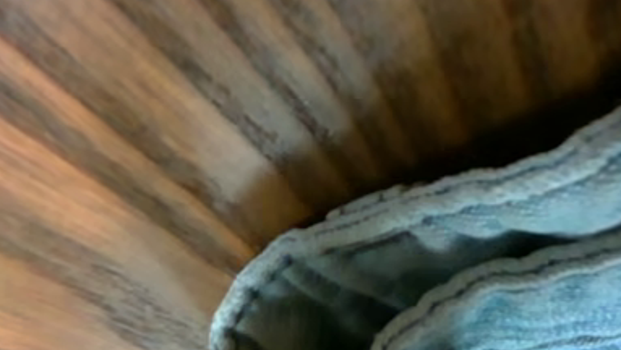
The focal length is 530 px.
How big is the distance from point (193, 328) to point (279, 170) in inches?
1.64

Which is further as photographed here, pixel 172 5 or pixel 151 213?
pixel 151 213

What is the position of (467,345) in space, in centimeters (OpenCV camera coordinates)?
(2.5, 2.7, 8.1)

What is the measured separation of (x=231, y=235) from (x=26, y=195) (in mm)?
26

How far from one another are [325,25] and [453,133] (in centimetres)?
2.2

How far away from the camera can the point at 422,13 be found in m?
0.05

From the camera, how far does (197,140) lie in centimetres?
6.1

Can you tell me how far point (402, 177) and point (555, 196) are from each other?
19mm

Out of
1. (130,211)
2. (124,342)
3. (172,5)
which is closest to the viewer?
(172,5)

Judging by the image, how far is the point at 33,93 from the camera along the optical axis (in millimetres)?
55

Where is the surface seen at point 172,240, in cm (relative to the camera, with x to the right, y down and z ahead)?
(-1.9, 0.9, 7.4)

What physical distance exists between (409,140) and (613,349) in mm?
62

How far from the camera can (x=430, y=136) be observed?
63 millimetres

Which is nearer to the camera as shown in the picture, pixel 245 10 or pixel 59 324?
pixel 245 10

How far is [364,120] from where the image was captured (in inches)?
2.38

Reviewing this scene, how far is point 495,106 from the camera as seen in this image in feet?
0.20

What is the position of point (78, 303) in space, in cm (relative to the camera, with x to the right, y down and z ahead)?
(-3.6, 2.0, 8.5)

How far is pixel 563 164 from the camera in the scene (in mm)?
59

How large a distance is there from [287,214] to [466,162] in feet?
0.08

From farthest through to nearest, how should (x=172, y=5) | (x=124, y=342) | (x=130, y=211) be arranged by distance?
(x=124, y=342)
(x=130, y=211)
(x=172, y=5)

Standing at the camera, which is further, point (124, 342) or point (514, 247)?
point (124, 342)

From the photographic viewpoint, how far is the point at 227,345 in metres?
0.08

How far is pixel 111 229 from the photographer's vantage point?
0.07 meters
